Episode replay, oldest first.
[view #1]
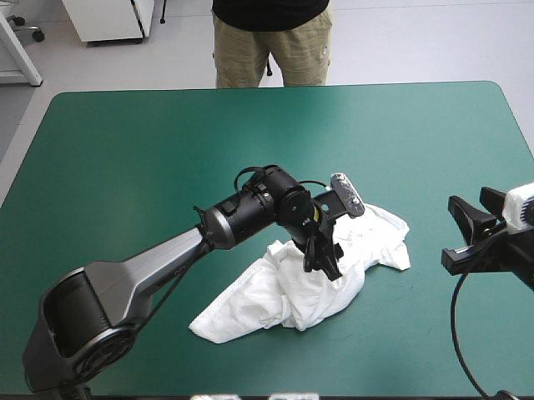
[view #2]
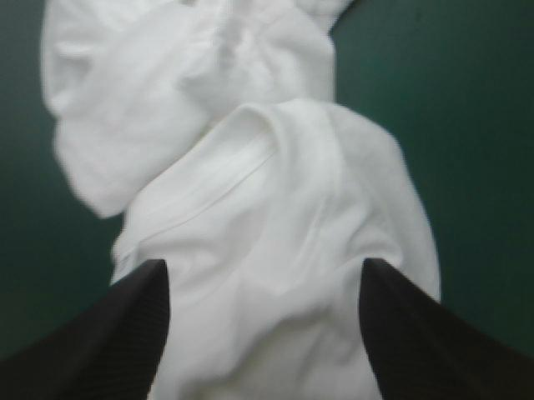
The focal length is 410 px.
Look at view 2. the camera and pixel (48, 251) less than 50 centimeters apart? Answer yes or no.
Yes
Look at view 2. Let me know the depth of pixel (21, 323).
Approximately 23.4 centimeters
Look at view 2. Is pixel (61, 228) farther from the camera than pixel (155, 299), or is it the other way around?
Pixel (61, 228)
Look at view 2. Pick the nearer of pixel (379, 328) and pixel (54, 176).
Pixel (379, 328)
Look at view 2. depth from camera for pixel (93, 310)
Approximately 8.8 centimeters
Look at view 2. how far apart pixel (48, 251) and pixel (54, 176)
Approximately 4.2 centimeters
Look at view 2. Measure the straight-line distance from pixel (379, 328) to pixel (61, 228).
Approximately 19.7 centimeters
